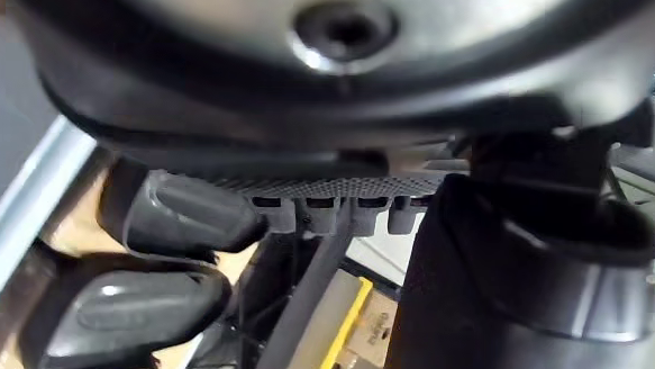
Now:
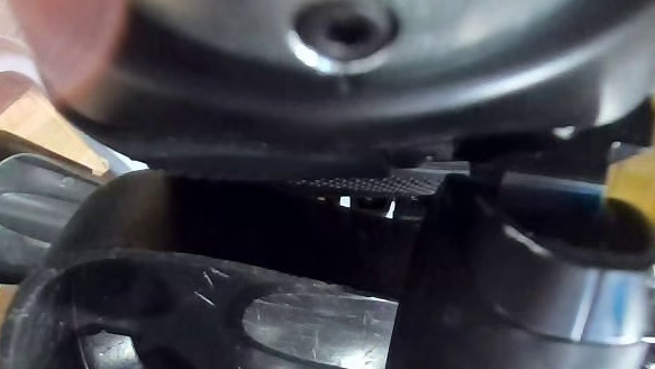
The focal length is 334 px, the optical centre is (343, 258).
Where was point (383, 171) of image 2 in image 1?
on the gripper
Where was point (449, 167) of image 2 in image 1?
on the gripper
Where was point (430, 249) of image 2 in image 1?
on the gripper
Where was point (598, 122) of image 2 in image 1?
on the gripper
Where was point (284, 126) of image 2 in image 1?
on the gripper
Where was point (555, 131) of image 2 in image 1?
on the gripper
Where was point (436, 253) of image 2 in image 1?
on the gripper
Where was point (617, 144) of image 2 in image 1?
on the gripper
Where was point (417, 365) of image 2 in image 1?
on the gripper
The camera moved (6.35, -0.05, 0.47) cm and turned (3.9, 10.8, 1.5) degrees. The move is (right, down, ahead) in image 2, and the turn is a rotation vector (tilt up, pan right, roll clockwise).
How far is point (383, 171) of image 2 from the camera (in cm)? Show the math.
In image 1: it moves with the camera, so can't triangulate
Depth ~ 6.2 cm
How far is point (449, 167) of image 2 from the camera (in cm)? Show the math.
In image 1: it moves with the camera, so can't triangulate
Depth ~ 6.0 cm
